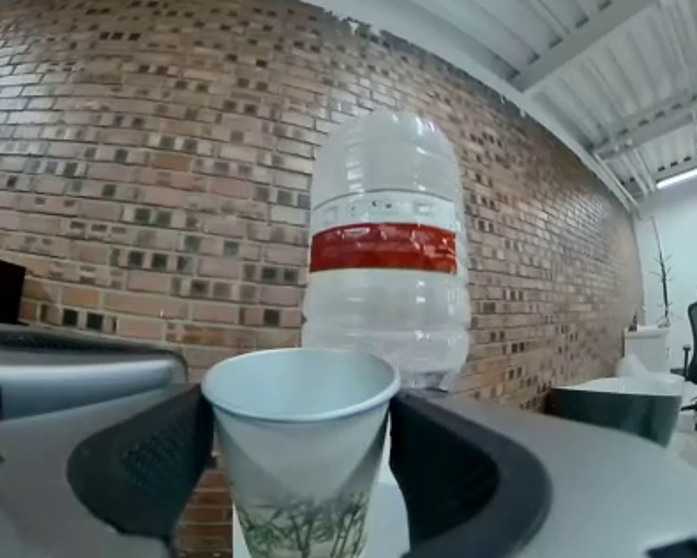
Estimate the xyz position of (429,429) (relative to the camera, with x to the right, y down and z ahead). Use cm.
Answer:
(2.3, 4.1, 6.9)

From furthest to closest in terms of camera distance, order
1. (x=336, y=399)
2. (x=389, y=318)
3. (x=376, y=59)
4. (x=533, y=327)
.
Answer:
(x=533, y=327) → (x=376, y=59) → (x=389, y=318) → (x=336, y=399)

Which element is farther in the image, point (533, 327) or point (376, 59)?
point (533, 327)

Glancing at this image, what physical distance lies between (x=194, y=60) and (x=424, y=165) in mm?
907

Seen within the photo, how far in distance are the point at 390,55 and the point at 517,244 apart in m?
1.101

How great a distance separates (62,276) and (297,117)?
0.853m

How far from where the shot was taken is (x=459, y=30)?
1377mm

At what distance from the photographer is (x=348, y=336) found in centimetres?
30.5

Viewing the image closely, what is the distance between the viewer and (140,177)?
0.551 metres

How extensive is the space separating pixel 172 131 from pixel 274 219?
0.413 m

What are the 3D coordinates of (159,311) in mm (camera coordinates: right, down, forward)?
(-463, 90, 558)

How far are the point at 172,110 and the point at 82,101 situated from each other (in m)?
0.316

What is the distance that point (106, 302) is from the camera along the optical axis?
497 mm

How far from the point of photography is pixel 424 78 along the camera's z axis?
1122 millimetres

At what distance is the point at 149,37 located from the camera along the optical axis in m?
0.560

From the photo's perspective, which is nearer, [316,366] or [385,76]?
[316,366]

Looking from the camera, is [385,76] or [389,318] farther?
[385,76]

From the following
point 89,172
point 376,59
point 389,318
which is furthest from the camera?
point 376,59

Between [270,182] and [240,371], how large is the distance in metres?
0.725

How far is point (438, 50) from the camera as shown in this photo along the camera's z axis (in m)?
1.230

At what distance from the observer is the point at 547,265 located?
1.381 meters

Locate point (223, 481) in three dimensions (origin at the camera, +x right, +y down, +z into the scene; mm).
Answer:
(-312, 558, 580)

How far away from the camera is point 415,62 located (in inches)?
44.14
